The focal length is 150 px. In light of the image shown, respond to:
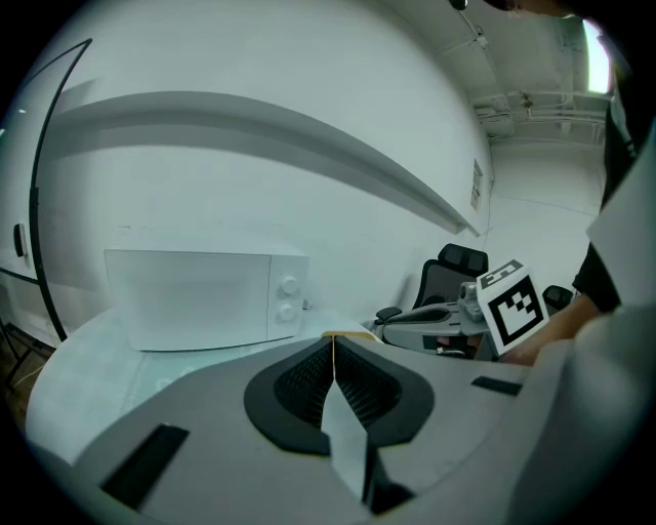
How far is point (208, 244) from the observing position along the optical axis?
0.291m

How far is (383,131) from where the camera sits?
1.937 ft

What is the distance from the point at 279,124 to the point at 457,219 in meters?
1.818

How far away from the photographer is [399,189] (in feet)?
3.016

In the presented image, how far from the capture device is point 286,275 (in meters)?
0.353

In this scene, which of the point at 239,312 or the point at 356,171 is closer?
the point at 239,312

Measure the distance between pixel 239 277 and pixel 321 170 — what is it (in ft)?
2.010

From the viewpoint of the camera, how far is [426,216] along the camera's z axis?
3.749 feet

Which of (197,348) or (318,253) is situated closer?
(197,348)

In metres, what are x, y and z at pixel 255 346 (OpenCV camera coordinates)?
(-0.198, 0.228, 0.363)

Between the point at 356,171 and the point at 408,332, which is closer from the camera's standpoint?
the point at 408,332

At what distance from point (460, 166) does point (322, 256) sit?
1.498m

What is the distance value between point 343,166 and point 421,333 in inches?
31.16

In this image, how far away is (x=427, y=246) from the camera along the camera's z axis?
4.158 feet

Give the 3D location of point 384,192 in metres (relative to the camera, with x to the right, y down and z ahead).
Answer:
(0.339, -0.424, 0.871)

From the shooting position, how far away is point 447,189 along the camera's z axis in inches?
37.89

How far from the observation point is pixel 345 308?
3.252 ft

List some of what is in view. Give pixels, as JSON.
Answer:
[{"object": "container", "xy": [351, 333]}]
